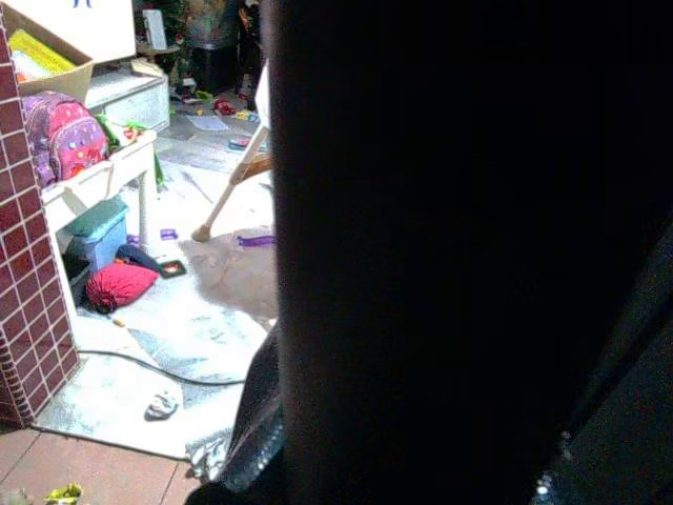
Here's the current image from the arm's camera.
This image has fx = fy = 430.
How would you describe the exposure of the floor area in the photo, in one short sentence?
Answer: The floor is brightly lit and partly overexposed.
Give me the range from the camera to the pink bag near column 118, row 285. Answer in centimeters. Answer in a sentence.
Answer: The distance from the camera to the pink bag near column 118, row 285 is 114.1 cm.
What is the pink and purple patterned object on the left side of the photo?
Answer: A backpack
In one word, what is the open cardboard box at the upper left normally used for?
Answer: Storage
